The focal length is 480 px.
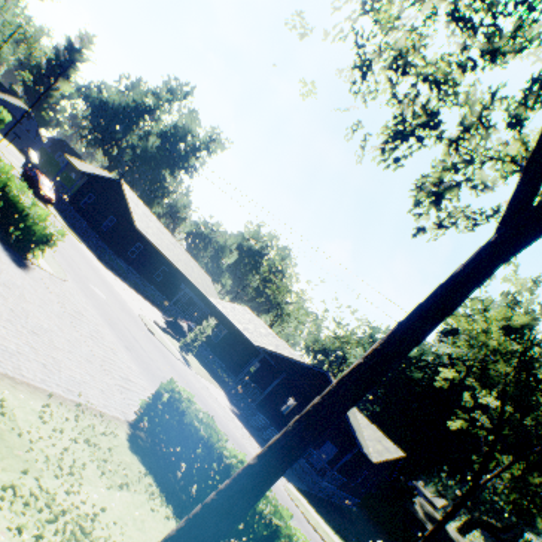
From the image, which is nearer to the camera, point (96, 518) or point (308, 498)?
point (96, 518)

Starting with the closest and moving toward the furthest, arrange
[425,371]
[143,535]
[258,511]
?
1. [143,535]
2. [258,511]
3. [425,371]

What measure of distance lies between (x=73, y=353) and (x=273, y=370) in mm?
28908

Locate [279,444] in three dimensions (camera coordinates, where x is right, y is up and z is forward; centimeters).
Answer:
(13, -313, 825)

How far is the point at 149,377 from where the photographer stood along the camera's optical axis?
20.0 m

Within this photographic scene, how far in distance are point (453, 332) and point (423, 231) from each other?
5107 centimetres

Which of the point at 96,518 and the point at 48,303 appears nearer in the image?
the point at 96,518

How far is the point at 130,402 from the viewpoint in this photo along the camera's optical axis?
48.5ft

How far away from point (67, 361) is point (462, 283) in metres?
10.5

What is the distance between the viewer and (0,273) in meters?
14.8

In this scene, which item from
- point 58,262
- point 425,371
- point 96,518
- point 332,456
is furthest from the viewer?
point 425,371

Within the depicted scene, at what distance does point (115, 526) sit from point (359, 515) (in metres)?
42.4

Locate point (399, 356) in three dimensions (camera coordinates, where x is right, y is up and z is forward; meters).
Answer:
(2.15, -1.53, 8.46)

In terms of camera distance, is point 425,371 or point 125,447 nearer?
point 125,447

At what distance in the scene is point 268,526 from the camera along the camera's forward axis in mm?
10757

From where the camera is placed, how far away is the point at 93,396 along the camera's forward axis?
12472mm

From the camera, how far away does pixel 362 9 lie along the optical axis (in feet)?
37.3

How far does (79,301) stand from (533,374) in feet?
80.0

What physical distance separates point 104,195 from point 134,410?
127 ft

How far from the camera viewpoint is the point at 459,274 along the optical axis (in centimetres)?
862

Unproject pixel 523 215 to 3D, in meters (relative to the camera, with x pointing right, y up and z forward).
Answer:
(4.00, 0.79, 8.68)

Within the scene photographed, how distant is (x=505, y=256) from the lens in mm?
8628

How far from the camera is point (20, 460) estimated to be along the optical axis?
23.6 feet
